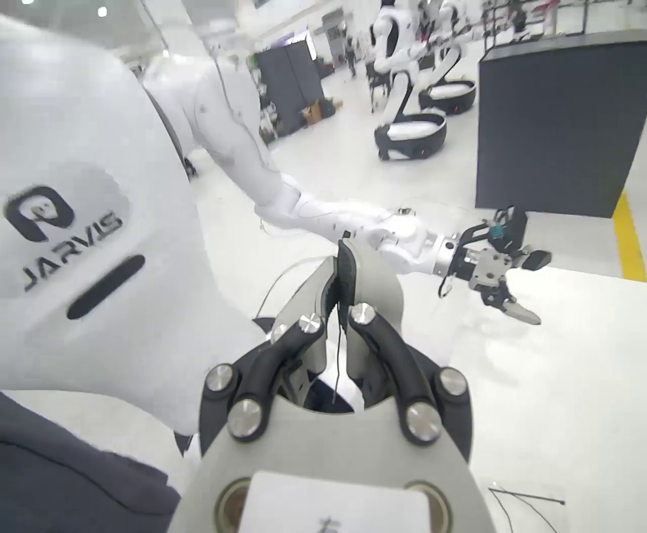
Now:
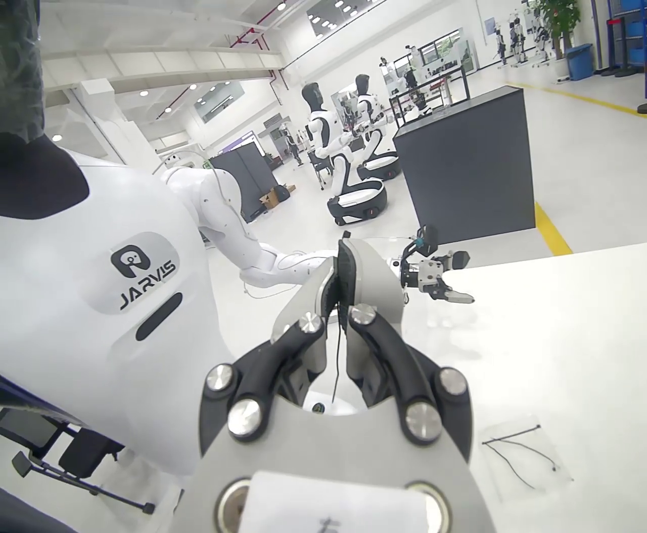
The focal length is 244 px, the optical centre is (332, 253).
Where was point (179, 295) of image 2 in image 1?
[138, 258]
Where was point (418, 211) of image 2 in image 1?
[480, 165]
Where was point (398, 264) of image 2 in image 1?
[452, 248]
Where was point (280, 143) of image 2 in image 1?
[336, 46]
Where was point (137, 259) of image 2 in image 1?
[51, 211]
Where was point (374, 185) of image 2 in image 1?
[433, 120]
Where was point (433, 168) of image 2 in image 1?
[518, 114]
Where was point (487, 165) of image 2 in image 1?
[586, 126]
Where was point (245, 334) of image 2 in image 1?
[261, 257]
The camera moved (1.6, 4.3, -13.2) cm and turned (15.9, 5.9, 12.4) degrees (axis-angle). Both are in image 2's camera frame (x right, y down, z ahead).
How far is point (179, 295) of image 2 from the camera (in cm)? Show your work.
Match in image 1: (138, 258)
Lens distortion: too large to triangulate
Estimated depth ≈ 30.5 cm
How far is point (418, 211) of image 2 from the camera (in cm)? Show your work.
Match in image 1: (480, 165)
Lens distortion: small
Without the rotation = (480, 165) rotated by (-15.9, -5.9, -12.4) degrees = (426, 215)
Shift in x = 426 − 418 = 8 px, too small to triangulate
Estimated depth ≈ 189.3 cm
